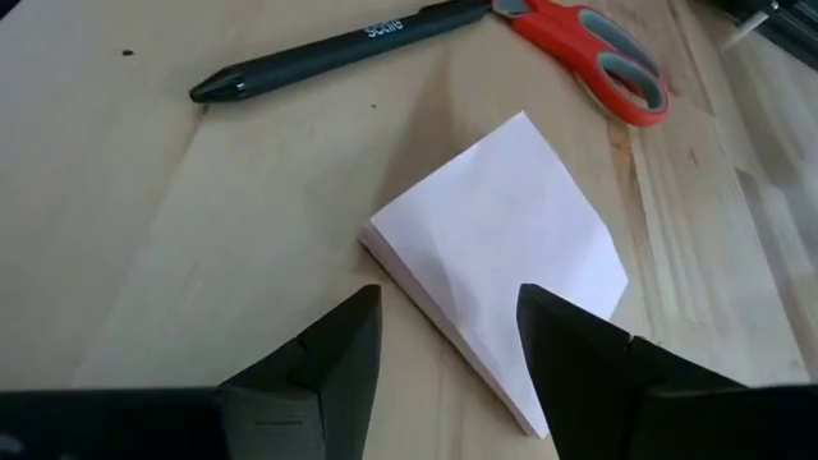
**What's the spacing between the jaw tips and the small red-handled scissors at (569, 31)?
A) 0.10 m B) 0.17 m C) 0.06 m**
B

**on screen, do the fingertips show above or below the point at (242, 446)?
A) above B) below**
A

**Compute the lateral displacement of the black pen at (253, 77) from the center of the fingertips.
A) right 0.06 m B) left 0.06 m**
B

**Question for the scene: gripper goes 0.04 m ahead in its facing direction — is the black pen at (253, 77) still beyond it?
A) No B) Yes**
A

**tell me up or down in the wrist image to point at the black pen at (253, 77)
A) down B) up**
B

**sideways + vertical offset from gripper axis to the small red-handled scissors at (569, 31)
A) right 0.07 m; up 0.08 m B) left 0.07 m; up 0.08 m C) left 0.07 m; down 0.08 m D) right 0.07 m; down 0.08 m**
A

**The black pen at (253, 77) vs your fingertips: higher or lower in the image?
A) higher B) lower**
A

